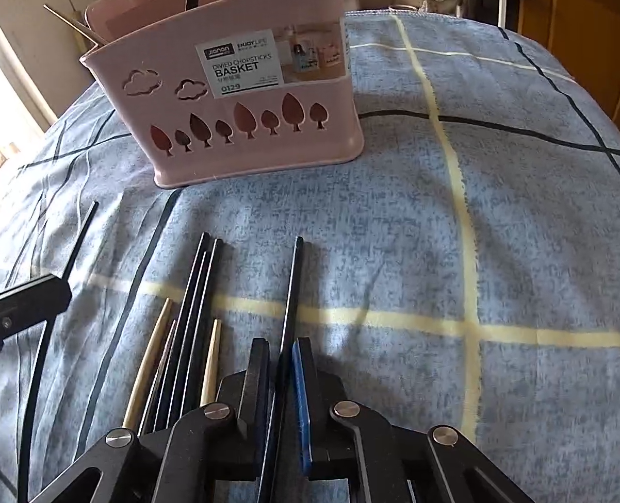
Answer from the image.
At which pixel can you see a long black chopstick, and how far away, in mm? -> column 291, row 296, 138 mm
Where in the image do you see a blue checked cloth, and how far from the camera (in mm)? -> column 512, row 231, 139 mm
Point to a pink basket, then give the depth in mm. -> column 229, row 119, 168 mm
